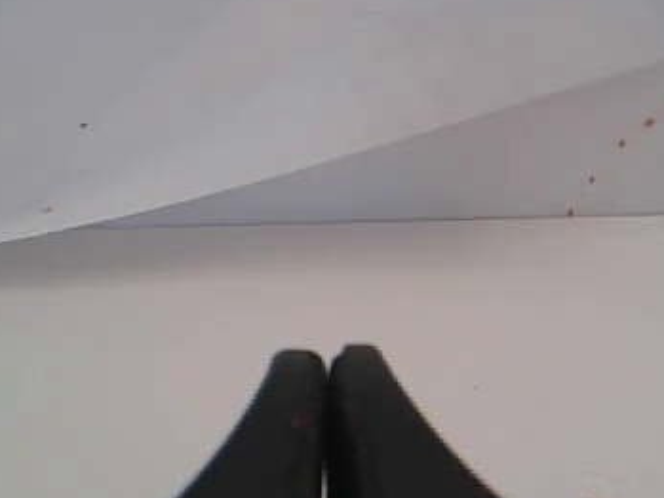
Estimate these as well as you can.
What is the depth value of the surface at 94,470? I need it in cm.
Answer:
About 46.7 centimeters.
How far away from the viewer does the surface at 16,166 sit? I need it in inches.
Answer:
About 23.9 inches.
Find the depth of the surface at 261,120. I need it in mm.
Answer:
About 599 millimeters.
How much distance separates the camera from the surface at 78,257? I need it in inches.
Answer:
About 26.5 inches.
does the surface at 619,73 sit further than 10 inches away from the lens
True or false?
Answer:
True.
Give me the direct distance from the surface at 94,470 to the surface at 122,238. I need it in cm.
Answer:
About 26.6 centimeters.
